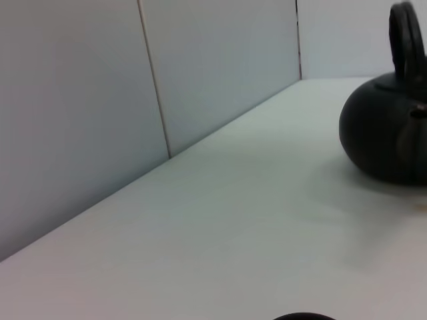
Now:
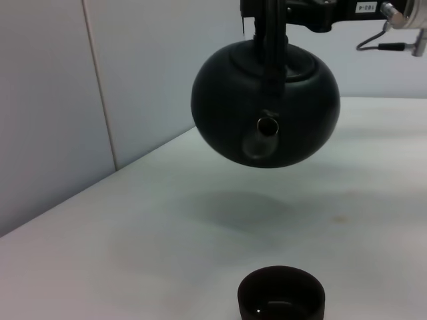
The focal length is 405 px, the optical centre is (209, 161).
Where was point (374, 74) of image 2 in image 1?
out of view
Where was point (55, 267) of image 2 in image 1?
[116, 256]
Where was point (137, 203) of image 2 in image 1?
[194, 191]
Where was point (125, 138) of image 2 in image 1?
[178, 125]
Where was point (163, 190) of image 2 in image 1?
[219, 178]
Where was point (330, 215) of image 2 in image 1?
[408, 204]
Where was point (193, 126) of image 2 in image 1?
[246, 111]
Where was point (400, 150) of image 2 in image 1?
out of view
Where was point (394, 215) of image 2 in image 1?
out of view
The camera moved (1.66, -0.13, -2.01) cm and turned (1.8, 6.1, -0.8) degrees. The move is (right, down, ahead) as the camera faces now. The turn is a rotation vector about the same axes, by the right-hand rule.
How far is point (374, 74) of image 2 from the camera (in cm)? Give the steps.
Same point in image 1: out of view, so can't triangulate
Depth ≈ 72.0 cm
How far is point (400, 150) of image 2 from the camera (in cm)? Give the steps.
Same point in image 1: out of view, so can't triangulate
Depth ≈ 49.8 cm
